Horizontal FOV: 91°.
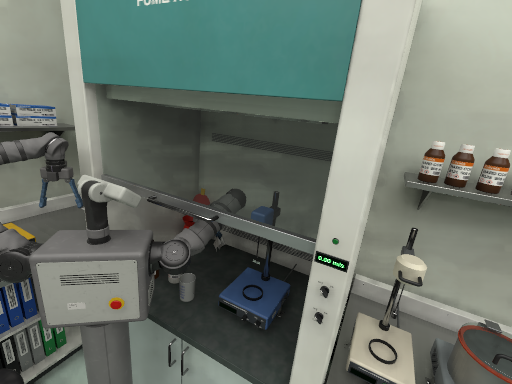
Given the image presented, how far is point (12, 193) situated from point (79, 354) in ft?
4.104

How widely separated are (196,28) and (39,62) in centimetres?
181.2

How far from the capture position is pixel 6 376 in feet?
3.621

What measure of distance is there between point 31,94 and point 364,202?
7.613 feet

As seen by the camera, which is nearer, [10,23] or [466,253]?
[466,253]

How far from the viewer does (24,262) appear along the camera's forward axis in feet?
2.600

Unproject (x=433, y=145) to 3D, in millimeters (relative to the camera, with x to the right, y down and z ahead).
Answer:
(715, -187, 1022)

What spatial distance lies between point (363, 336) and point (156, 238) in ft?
3.933

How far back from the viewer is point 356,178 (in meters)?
0.599

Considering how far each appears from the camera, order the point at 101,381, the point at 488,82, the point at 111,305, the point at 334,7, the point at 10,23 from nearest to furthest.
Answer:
the point at 334,7, the point at 111,305, the point at 101,381, the point at 488,82, the point at 10,23

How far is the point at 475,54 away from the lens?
40.61 inches

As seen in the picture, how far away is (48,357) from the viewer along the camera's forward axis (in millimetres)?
1639

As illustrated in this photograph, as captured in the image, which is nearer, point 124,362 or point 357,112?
point 357,112

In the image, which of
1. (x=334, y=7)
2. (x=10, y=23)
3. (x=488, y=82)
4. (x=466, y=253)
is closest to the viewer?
(x=334, y=7)

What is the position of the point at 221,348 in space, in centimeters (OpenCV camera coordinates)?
(-13.8, 62.4, 101.1)

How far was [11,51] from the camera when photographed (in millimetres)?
1663

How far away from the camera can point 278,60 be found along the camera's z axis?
0.623 meters

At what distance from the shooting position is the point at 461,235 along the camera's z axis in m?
1.192

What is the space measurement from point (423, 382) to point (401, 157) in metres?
0.933

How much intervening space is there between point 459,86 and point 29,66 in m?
2.563

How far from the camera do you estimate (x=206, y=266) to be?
151.7 cm

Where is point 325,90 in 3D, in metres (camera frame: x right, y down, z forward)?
(0.161, -0.235, 0.588)

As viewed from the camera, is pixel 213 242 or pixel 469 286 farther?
pixel 213 242
